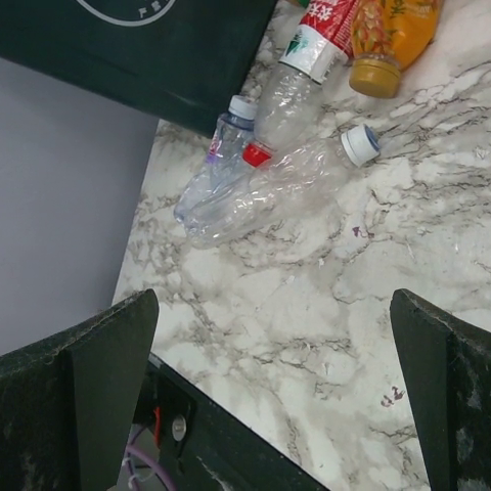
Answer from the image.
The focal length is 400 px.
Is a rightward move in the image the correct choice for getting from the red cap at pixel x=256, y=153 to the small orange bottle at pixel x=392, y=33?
Yes.
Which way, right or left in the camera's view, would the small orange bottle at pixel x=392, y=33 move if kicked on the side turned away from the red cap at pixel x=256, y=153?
Left.
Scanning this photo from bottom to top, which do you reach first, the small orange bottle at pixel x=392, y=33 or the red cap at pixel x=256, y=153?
The red cap.
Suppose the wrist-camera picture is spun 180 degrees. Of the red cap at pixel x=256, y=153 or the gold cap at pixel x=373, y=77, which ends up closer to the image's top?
The red cap.
